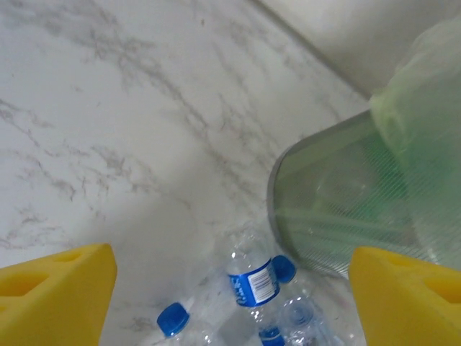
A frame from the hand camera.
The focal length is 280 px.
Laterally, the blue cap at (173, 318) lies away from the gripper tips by 6 cm to the left.
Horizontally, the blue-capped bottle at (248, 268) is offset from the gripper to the right.
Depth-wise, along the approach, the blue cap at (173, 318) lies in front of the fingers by 10 cm.
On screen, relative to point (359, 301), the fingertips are higher.
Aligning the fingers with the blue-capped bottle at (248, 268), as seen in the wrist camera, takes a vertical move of 18 cm down.
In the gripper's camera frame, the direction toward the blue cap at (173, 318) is down.
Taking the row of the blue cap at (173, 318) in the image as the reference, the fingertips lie above it.
